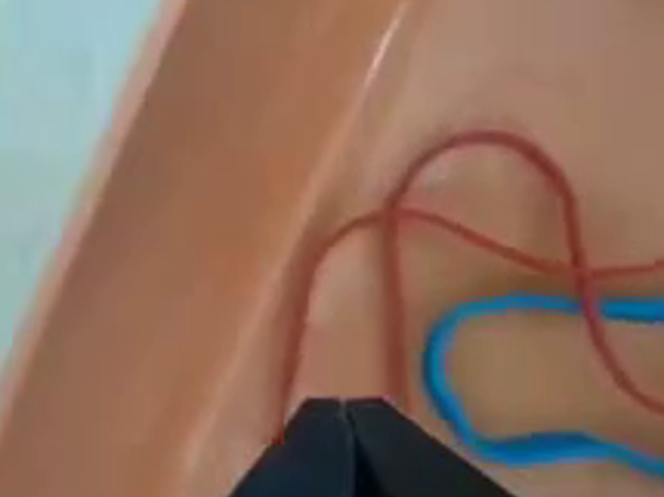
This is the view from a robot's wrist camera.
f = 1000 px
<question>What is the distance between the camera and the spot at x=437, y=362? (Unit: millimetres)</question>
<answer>The spot at x=437, y=362 sits about 187 mm away.</answer>
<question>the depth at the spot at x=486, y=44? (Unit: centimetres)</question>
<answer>The camera is 18.7 cm from the spot at x=486, y=44.</answer>
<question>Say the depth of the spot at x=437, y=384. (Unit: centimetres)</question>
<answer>18.8 cm, roughly.</answer>
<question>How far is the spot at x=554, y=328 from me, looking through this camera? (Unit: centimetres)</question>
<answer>About 18.7 cm from the camera.</answer>
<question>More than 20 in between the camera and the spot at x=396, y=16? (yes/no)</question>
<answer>No</answer>
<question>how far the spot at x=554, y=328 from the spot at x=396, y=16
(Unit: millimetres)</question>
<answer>Best guess: 64 mm.</answer>
